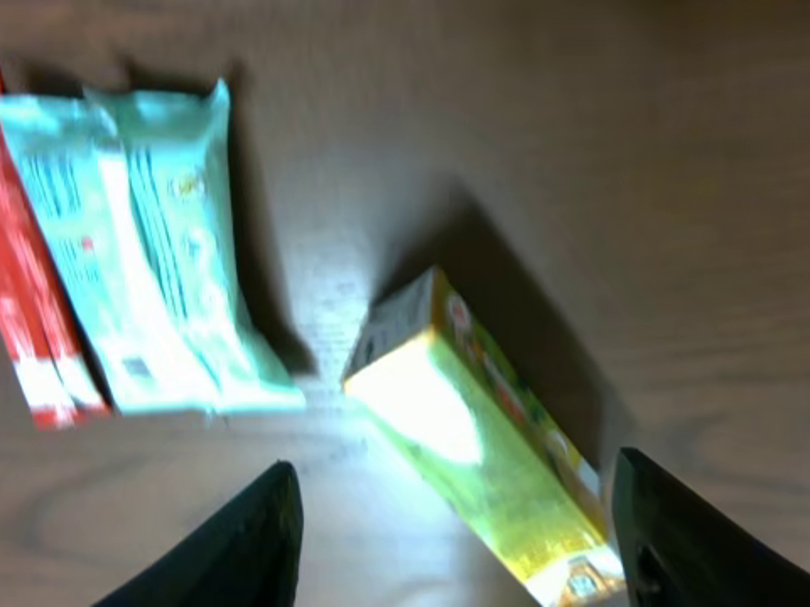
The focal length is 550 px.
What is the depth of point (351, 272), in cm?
22.0
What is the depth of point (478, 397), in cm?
18.0
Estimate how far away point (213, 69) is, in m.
0.19
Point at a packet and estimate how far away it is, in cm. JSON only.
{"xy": [120, 154], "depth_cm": 17.8}
